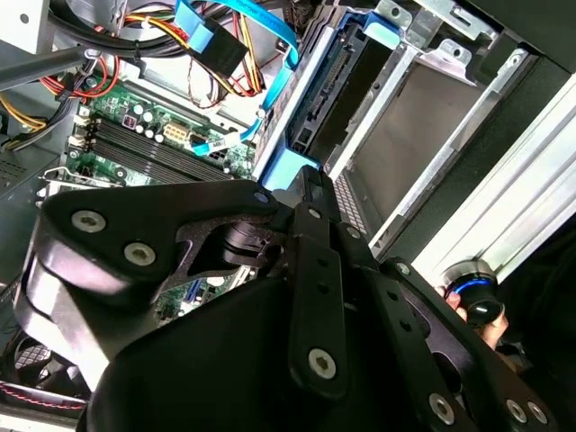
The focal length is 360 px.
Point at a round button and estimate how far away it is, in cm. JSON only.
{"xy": [474, 290], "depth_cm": 41.2}
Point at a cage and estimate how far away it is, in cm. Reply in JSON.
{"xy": [405, 116], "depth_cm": 28.4}
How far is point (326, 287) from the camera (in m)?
0.086
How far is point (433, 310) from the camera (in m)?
0.108
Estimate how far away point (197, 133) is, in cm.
32.5
